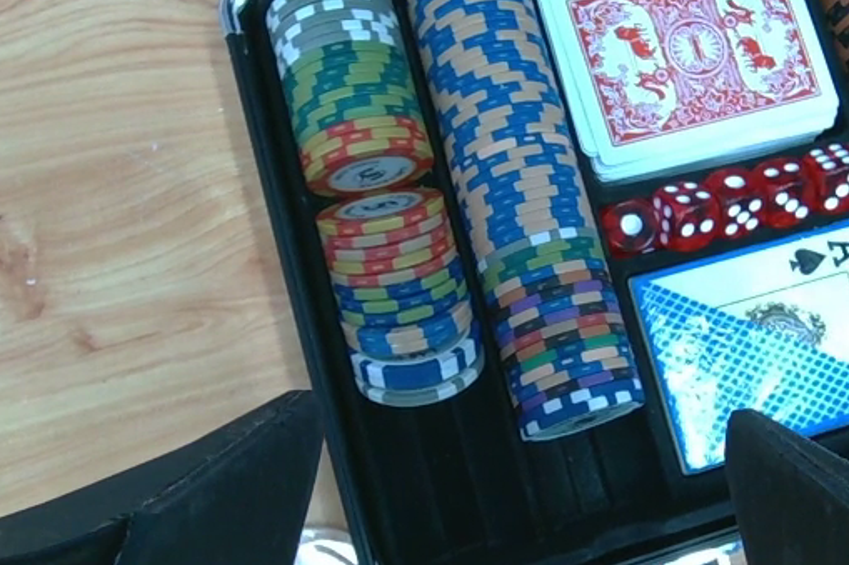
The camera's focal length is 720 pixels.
camera range to the red die at pixel (686, 205)	23 centimetres
breadth of the red die at pixel (686, 205)	2 centimetres
